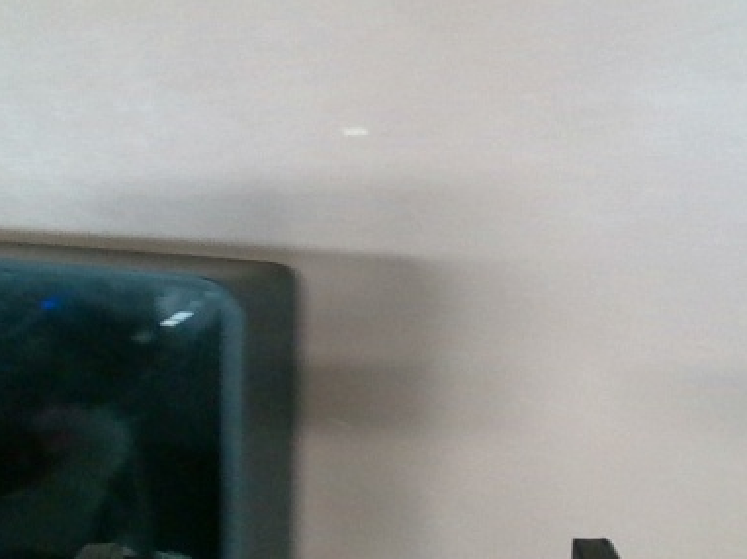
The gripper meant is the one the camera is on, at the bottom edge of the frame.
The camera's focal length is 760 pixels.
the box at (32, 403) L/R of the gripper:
left
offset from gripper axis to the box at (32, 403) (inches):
left: 7 / down: 1
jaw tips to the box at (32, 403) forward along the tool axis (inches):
8
